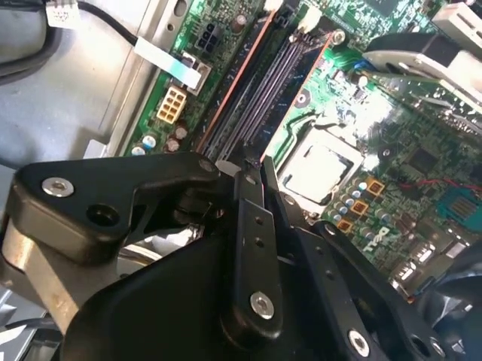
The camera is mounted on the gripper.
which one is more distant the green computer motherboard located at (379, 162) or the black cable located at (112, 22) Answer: green computer motherboard
